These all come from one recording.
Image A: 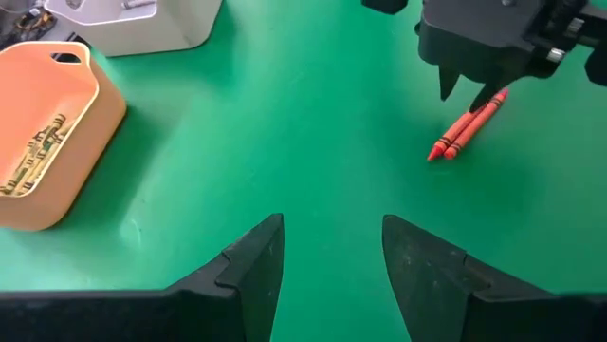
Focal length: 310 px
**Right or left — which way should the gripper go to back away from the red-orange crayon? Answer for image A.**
left

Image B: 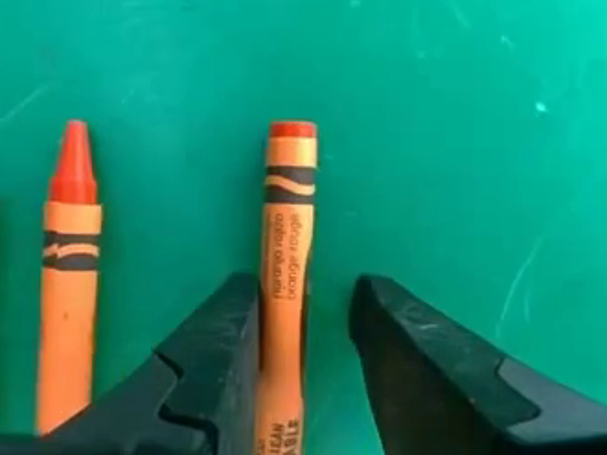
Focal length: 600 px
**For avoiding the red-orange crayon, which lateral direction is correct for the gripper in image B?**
right

